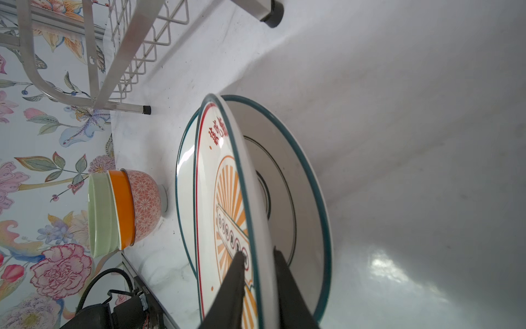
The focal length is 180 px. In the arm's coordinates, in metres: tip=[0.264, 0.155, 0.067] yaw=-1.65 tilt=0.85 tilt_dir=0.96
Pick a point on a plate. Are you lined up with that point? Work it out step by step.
Plate: at (231, 225)
Spot straight below the gripper: (306, 225)
Gap right in the image: about -0.049 m
Gap up in the image: about -0.005 m
Image right, in the arm's axes = (cos(yaw), sin(yaw)) = (cos(-1.65), sin(-1.65)) = (-0.079, -0.997)
Image up, in the arm's axes = (-sin(yaw), cos(yaw)) = (0.997, -0.079)
Move = gap right * image right + gap up * image up = -0.049 * (-0.079, -0.997) + (-0.005) * (0.997, -0.079) = (-0.001, 0.049) m
Goal = tip + move = (0.264, 0.155) + (-0.001, 0.049) = (0.263, 0.204) m
Distance to move = sqrt((-0.001)^2 + 0.049^2) = 0.049 m
Lined up (within 0.02 m)? 0.049 >= 0.02, so no
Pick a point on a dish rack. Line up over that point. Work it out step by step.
Dish rack: at (137, 26)
Spot straight below the gripper: (306, 225)
Gap right in the image: about -0.087 m
Gap up in the image: about 0.131 m
Image right, in the arm's axes = (cos(yaw), sin(yaw)) = (cos(-1.65), sin(-1.65)) = (-0.079, -0.997)
Image up, in the arm's axes = (-sin(yaw), cos(yaw)) = (0.997, -0.079)
Move = gap right * image right + gap up * image up = -0.087 * (-0.079, -0.997) + 0.131 * (0.997, -0.079) = (0.137, 0.076) m
Goal = tip + move = (0.264, 0.155) + (0.137, 0.076) = (0.401, 0.231) m
Distance to move = sqrt(0.137^2 + 0.076^2) = 0.157 m
Lined up to begin with (within 0.02 m)? 0.157 >= 0.02, so no
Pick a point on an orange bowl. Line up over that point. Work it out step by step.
Orange bowl: at (121, 189)
Spot straight below the gripper: (306, 225)
Gap right in the image: about -0.250 m
Gap up in the image: about -0.006 m (measured in the arm's xy plane; from this camera angle, the point appears above the landing spot)
Image right, in the arm's axes = (cos(yaw), sin(yaw)) = (cos(-1.65), sin(-1.65)) = (-0.079, -0.997)
Image up, in the arm's axes = (-sin(yaw), cos(yaw)) = (0.997, -0.079)
Move = gap right * image right + gap up * image up = -0.250 * (-0.079, -0.997) + (-0.006) * (0.997, -0.079) = (0.014, 0.250) m
Goal = tip + move = (0.264, 0.155) + (0.014, 0.250) = (0.278, 0.405) m
Distance to move = sqrt(0.014^2 + 0.250^2) = 0.250 m
Lined up to begin with (within 0.02 m)? 0.250 >= 0.02, so no
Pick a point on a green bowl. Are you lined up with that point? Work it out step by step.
Green bowl: at (103, 226)
Spot straight below the gripper: (306, 225)
Gap right in the image: about -0.238 m
Gap up in the image: about -0.046 m
Image right, in the arm's axes = (cos(yaw), sin(yaw)) = (cos(-1.65), sin(-1.65)) = (-0.079, -0.997)
Image up, in the arm's axes = (-sin(yaw), cos(yaw)) = (0.997, -0.079)
Move = gap right * image right + gap up * image up = -0.238 * (-0.079, -0.997) + (-0.046) * (0.997, -0.079) = (-0.027, 0.241) m
Goal = tip + move = (0.264, 0.155) + (-0.027, 0.241) = (0.237, 0.396) m
Distance to move = sqrt((-0.027)^2 + 0.241^2) = 0.243 m
Lined up (within 0.02 m)? 0.243 >= 0.02, so no
